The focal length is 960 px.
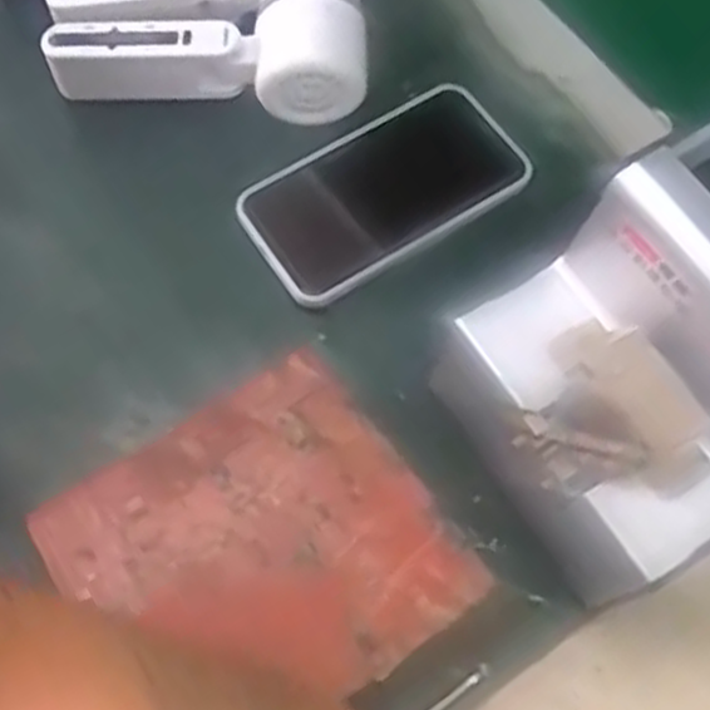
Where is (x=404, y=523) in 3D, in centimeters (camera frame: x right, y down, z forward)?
(1.9, 6.8, 39.6)

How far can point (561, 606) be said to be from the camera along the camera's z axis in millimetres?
429

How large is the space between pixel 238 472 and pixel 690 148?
21.3cm

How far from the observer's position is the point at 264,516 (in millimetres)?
393

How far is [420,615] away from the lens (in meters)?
0.385

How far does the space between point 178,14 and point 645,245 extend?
0.268 m

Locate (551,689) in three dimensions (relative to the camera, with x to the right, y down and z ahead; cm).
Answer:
(8.0, 13.7, 41.5)

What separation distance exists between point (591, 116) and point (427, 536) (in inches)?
9.53

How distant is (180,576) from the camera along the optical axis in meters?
0.380

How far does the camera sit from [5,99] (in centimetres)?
48.1

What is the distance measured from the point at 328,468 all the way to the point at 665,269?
0.152m

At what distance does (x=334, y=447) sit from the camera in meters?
0.404

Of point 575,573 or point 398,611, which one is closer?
point 398,611

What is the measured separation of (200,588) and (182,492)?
0.039 m

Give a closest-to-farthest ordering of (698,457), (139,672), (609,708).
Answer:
(139,672) → (698,457) → (609,708)

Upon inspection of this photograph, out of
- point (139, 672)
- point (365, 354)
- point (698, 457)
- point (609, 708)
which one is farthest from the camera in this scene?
point (365, 354)

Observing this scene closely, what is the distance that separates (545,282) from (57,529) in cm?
21.9

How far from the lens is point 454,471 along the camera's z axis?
442 mm

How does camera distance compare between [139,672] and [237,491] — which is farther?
[237,491]

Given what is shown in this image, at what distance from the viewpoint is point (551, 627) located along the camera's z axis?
42.5cm

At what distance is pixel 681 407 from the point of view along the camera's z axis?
1.183ft

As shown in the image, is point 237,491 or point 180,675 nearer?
point 180,675

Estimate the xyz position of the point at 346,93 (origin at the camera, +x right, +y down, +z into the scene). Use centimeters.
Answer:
(-0.4, -13.4, 48.7)
